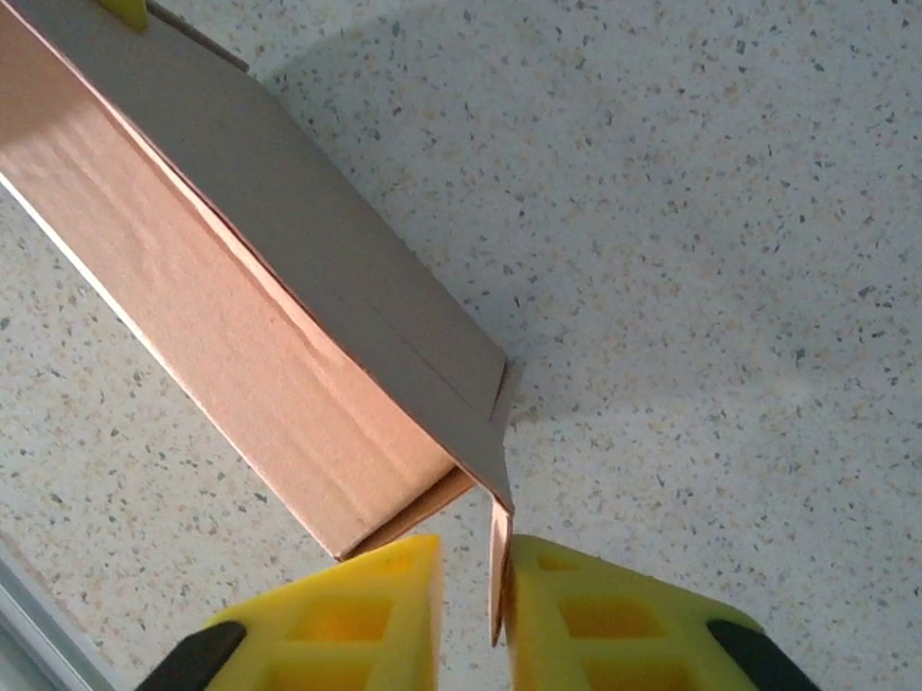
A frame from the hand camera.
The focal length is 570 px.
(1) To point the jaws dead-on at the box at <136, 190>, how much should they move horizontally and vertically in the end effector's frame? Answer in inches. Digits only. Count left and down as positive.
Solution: 2.5, -2.1
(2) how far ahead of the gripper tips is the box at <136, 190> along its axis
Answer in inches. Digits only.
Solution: 1.6
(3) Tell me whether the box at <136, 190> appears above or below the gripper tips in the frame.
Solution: above
